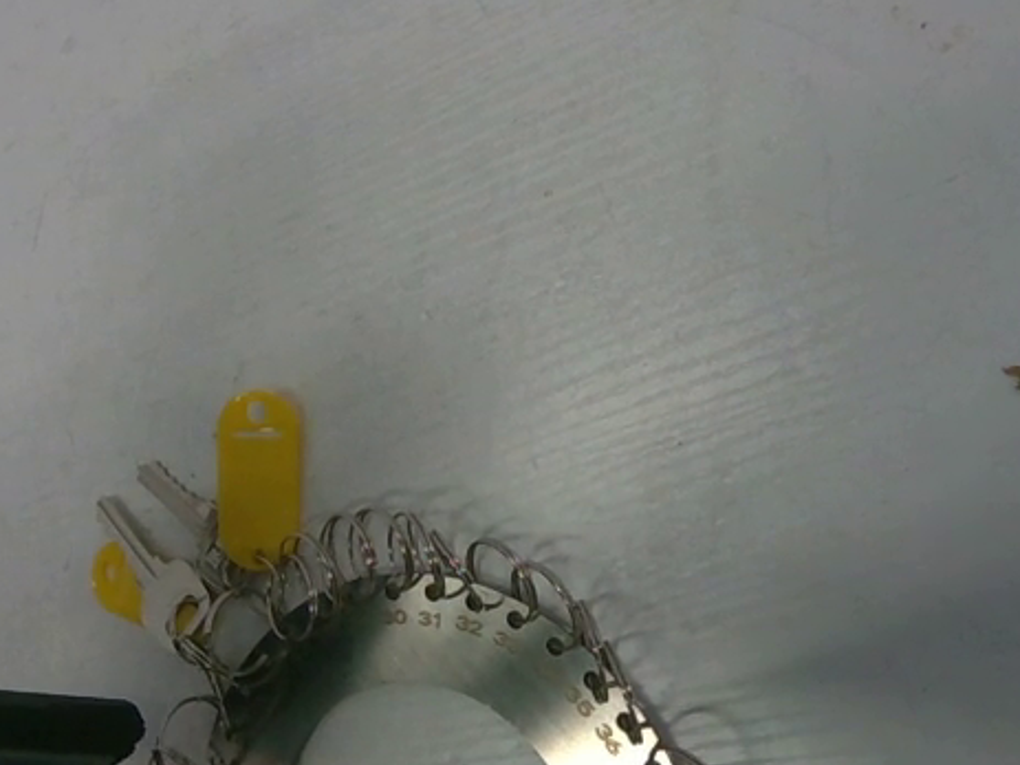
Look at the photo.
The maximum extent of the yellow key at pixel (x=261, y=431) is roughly 46 mm.
